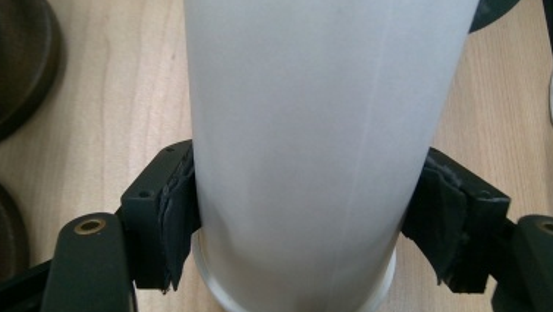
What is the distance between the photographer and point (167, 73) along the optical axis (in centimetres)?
15.9

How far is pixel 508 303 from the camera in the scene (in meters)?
0.066

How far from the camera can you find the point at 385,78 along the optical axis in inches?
2.14

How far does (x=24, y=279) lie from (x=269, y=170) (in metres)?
0.051

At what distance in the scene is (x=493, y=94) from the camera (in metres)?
0.184

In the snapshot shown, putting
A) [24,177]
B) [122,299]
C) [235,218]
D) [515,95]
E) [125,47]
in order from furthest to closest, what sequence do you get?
[515,95] → [125,47] → [24,177] → [235,218] → [122,299]

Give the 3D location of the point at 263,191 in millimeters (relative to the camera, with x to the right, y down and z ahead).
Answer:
(-3, 7, 67)

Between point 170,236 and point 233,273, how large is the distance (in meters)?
0.021

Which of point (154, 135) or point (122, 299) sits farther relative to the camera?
point (154, 135)

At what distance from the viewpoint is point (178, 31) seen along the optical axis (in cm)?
16.6

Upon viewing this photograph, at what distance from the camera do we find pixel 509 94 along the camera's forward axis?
186mm

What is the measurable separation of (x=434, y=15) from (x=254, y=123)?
3.5 cm

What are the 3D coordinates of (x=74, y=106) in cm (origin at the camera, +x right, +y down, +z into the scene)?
(-9.8, -2.4, 14.9)

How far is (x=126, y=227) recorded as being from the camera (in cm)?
6.9

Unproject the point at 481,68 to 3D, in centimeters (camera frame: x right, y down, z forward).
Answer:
(11.8, -5.1, 18.7)

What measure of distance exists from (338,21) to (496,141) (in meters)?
0.169

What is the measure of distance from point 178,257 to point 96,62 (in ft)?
0.408

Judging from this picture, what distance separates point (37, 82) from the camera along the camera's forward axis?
0.140 metres

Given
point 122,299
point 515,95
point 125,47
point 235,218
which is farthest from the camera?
point 515,95

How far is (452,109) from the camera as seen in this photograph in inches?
7.01

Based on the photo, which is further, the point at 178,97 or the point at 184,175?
the point at 178,97

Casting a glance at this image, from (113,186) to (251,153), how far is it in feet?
0.352
